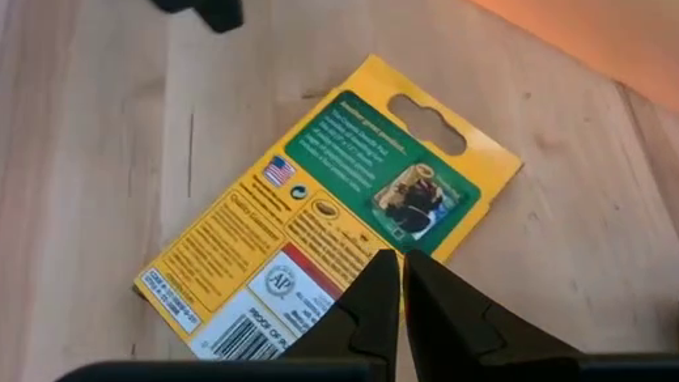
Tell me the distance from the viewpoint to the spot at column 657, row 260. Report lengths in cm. 13.0
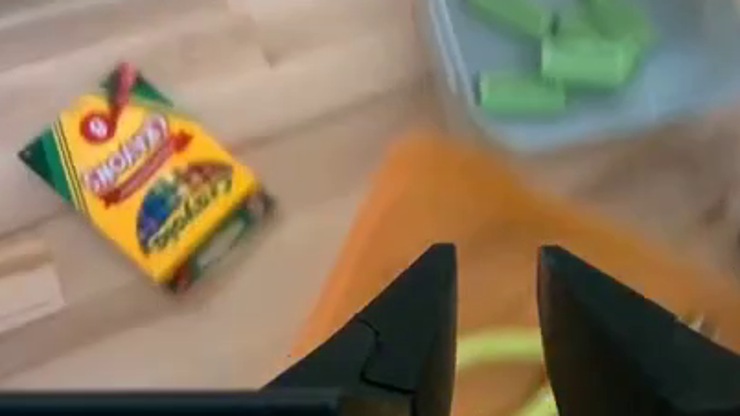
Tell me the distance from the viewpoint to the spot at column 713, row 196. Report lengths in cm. 37.2
